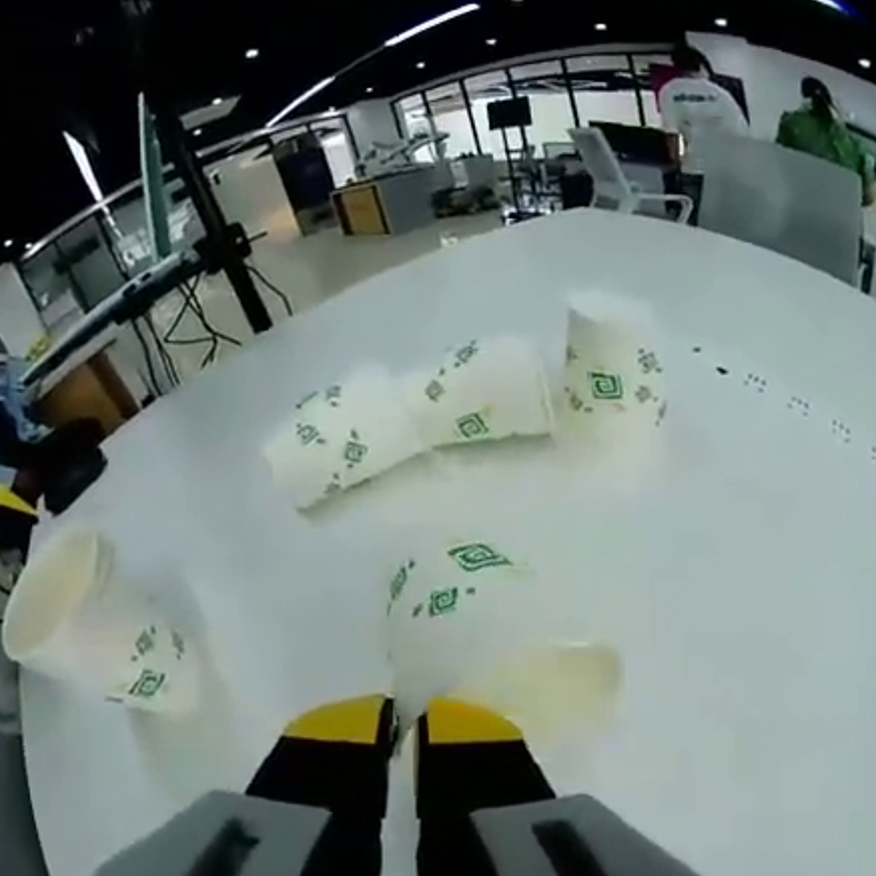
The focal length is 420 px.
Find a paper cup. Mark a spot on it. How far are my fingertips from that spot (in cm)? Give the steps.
Where the fingertips would meet: pixel (434, 661), depth ≈ 12.8 cm
Paper cup: pixel (484, 393), depth ≈ 21.5 cm
Forward = object depth − fingertip depth = 21.5 − 12.8 = 8.7 cm
Right of the fingertips ≈ 3.3 cm
Down from the fingertips ≈ -10.7 cm
Straight-line distance = √(forward² + right² + down²) = √(8.7² + 3.3² + (-10.7)²) = 14.2 cm
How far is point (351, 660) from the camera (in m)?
0.179
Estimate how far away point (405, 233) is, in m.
3.846
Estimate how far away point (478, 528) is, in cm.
21.5
